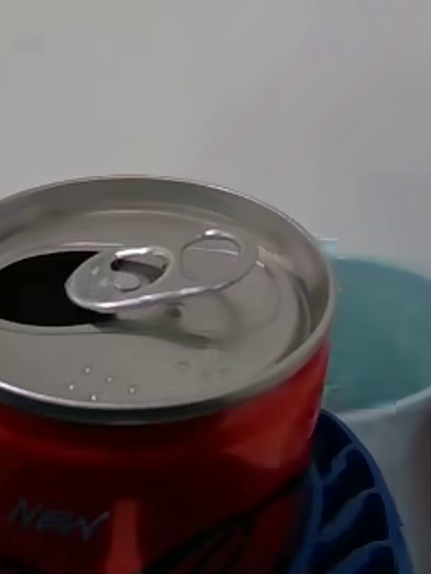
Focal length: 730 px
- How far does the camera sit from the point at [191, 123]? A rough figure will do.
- 51cm
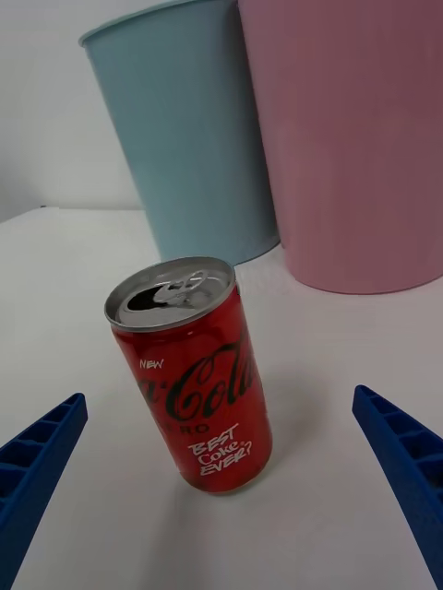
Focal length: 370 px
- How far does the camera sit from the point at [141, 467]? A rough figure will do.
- 20cm
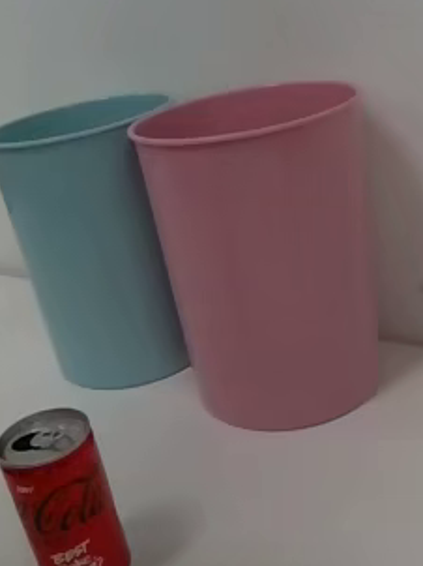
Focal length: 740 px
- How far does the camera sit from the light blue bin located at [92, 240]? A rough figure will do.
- 59cm
